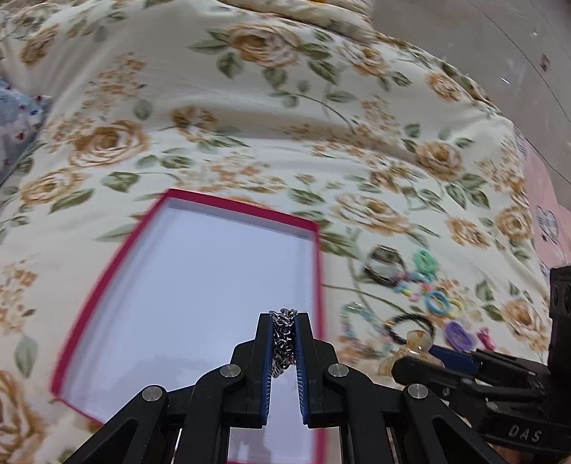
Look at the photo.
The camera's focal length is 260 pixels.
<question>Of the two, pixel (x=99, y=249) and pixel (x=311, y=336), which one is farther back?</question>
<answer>Pixel (x=99, y=249)</answer>
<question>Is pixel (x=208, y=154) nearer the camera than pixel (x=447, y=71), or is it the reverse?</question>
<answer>Pixel (x=208, y=154)</answer>
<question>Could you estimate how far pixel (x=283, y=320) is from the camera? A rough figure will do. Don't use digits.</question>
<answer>Twelve centimetres</answer>
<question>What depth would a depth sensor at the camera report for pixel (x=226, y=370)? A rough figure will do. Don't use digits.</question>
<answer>Seven centimetres</answer>
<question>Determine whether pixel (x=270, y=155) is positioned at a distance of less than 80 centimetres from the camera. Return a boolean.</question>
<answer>True</answer>
